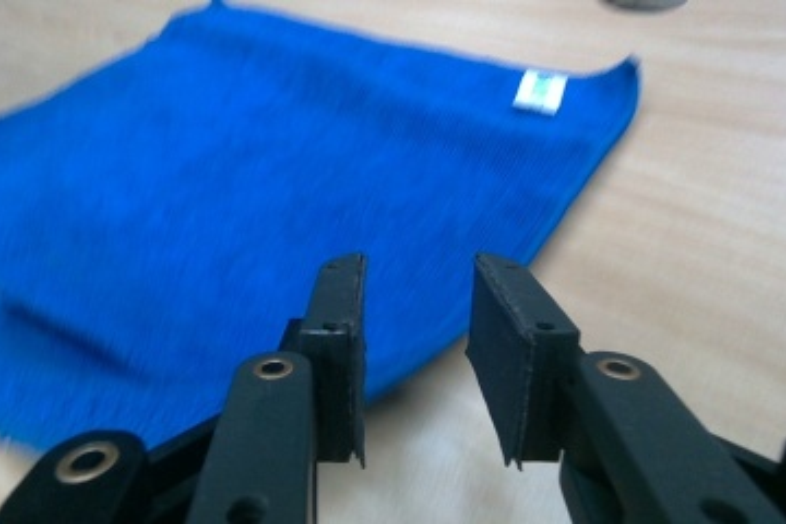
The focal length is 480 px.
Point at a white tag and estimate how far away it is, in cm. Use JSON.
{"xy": [538, 97], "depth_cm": 22.5}
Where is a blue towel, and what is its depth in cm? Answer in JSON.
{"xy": [278, 145], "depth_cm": 22.7}
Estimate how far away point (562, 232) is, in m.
0.18
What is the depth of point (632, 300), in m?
0.15
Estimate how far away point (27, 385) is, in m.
0.15
